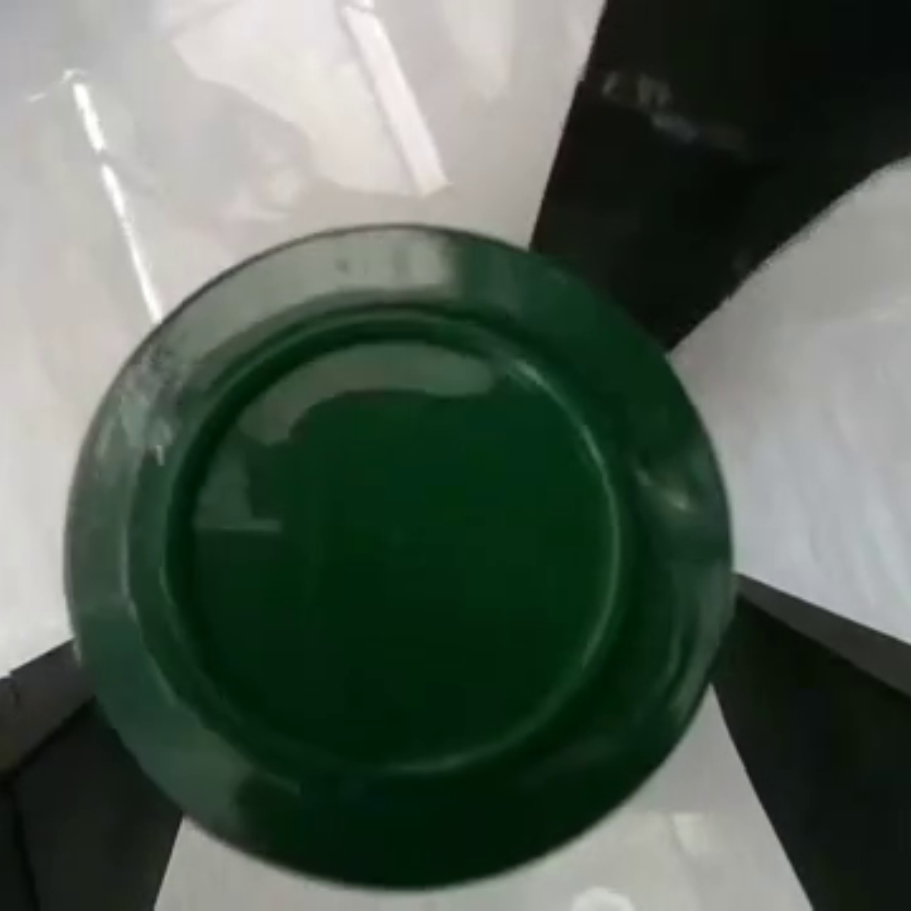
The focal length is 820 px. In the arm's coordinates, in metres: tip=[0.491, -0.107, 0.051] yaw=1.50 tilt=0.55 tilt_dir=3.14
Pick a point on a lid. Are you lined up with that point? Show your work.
Lid: at (398, 547)
Spot straight below the gripper: (467, 606)
Error right in the picture ≈ -0.007 m
Error up in the picture ≈ 0.003 m
Picture right, in the arm's axes = (cos(yaw), sin(yaw)) = (cos(1.50), sin(1.50)) = (0.071, 0.997)
Picture up, in the arm's axes = (-sin(yaw), cos(yaw)) = (-0.997, 0.071)
Move = error right · picture right + error up · picture up = -0.007 · (0.071, 0.997) + 0.003 · (-0.997, 0.071) = (-0.003, -0.007) m
New position = tip + move = (0.491, -0.107) + (-0.003, -0.007) = (0.488, -0.114) m
Length of the move = √((-0.003)² + (-0.007)²) = 0.008 m
Lined up (within 0.02 m)? 0.008 < 0.02, so yes
